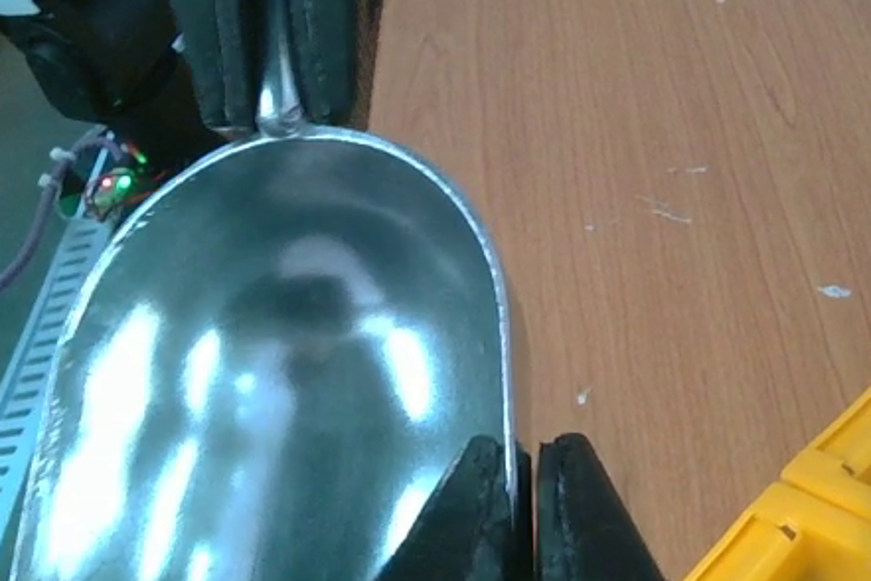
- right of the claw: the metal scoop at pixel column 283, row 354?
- no
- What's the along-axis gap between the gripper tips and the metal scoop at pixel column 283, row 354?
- 1 inch
